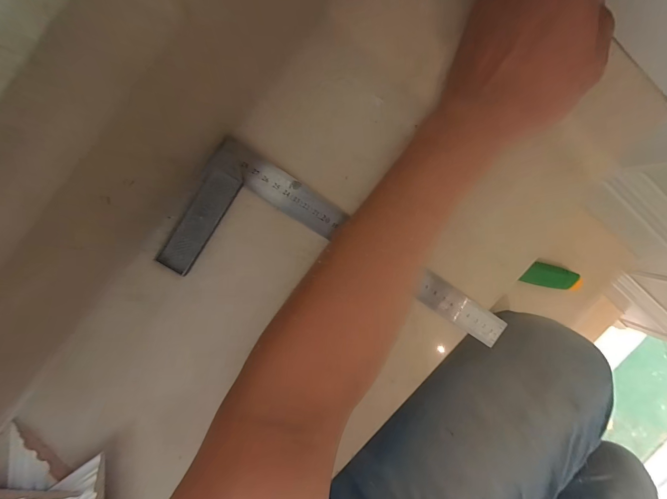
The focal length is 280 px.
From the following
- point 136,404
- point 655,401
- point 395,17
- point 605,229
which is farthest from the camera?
point 655,401

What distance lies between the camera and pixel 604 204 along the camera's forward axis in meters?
0.399

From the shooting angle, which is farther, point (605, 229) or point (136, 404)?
point (605, 229)

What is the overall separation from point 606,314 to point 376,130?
2.462ft

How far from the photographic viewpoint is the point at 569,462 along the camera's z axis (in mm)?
289

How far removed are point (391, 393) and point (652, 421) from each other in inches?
59.73

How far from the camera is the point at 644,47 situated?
8.95 inches

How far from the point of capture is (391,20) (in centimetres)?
22.5

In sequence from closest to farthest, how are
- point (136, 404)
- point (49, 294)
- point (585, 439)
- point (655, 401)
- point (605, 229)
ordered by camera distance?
point (49, 294) → point (136, 404) → point (585, 439) → point (605, 229) → point (655, 401)

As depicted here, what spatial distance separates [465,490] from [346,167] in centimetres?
35.4

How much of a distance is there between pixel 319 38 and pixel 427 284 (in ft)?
0.740

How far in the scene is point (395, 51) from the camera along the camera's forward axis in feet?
0.751

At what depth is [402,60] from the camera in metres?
0.230

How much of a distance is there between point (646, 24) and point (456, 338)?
29.0 centimetres

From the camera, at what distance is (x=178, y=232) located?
0.754 feet

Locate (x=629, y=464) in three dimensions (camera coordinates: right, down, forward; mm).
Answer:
(483, 351, 460)

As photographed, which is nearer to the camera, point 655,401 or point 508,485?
point 508,485

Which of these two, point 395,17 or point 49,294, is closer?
point 49,294

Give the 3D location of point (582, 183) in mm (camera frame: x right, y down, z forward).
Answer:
(230, -61, 260)

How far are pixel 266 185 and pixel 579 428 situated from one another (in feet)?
1.279

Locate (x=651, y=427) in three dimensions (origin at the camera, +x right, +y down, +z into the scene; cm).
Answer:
(122.9, 68.7, 108.6)

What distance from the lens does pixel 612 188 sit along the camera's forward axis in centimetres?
37.0

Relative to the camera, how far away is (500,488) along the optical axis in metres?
0.292
